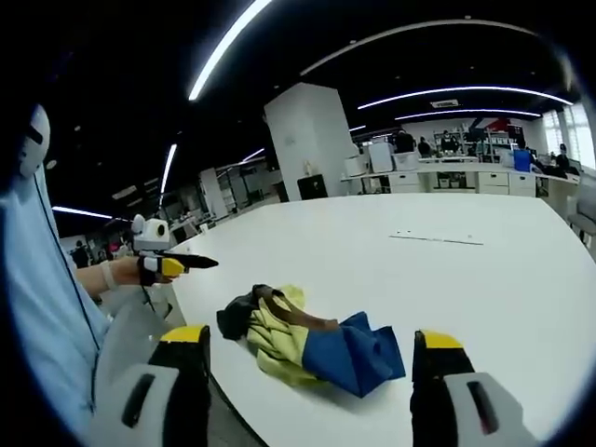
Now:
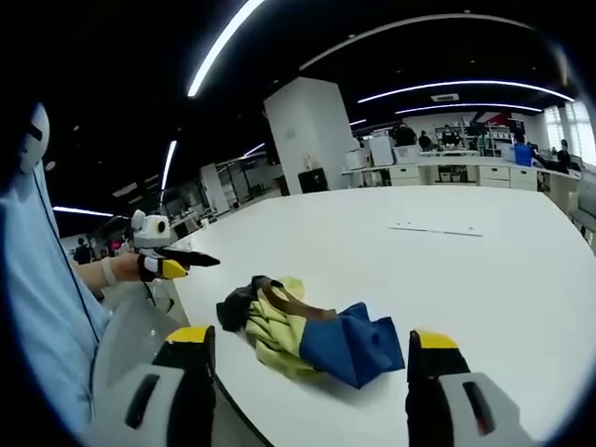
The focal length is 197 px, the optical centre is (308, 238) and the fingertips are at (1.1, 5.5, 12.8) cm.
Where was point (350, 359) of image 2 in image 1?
[352, 368]
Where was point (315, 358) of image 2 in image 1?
[317, 367]
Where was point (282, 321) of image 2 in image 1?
[284, 331]
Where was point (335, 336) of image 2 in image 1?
[337, 346]
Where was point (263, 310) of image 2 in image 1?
[264, 319]
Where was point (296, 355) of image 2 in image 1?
[299, 364]
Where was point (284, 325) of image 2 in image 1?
[286, 335]
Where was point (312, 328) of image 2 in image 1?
[314, 338]
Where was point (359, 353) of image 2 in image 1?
[361, 362]
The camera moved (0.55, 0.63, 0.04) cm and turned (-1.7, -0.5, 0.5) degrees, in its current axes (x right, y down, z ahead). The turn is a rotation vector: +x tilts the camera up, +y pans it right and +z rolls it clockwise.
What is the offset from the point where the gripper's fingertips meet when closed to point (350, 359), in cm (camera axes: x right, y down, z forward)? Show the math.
In image 1: (352, 368)
Lens distortion: too large to triangulate
Depth ≈ 18.3 cm
Right of the camera ≈ 4.6 cm
Down from the camera ≈ 13.3 cm
Offset = (right, down, depth) - fingertips = (4.6, 13.3, 18.3) - (1.1, 5.5, 12.8) = (3.5, 7.8, 5.5) cm
Would closing now pinch that exact spot? no
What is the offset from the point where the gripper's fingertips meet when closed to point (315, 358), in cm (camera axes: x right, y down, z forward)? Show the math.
In image 1: (317, 367)
Lens distortion: too large to triangulate
Depth ≈ 18.5 cm
Right of the camera ≈ 0.8 cm
Down from the camera ≈ 13.0 cm
Offset = (right, down, depth) - fingertips = (0.8, 13.0, 18.5) - (1.1, 5.5, 12.8) = (-0.3, 7.5, 5.7) cm
Would closing now pinch that exact spot? no
